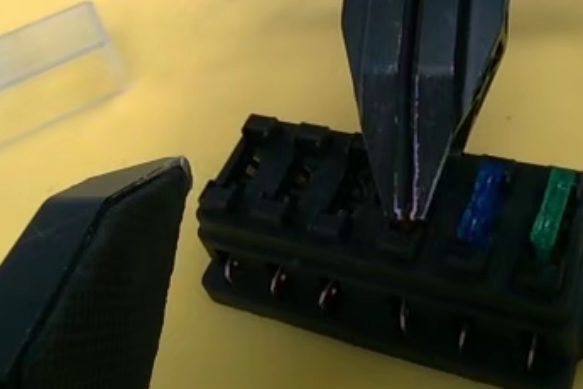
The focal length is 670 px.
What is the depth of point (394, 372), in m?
0.147
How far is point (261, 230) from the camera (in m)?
0.152
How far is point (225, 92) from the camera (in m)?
0.226
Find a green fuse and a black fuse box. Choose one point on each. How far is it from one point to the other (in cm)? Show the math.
Green fuse: pixel (561, 180), depth: about 13.6 cm
Black fuse box: pixel (501, 290), depth: about 13.0 cm
Offset in the image plane: about 2.5 cm
Depth offset = 13.6 - 13.0 = 0.6 cm
Distance = sqrt(offset in the image plane^2 + depth offset^2) = sqrt(2.5^2 + 0.6^2) = 2.6 cm
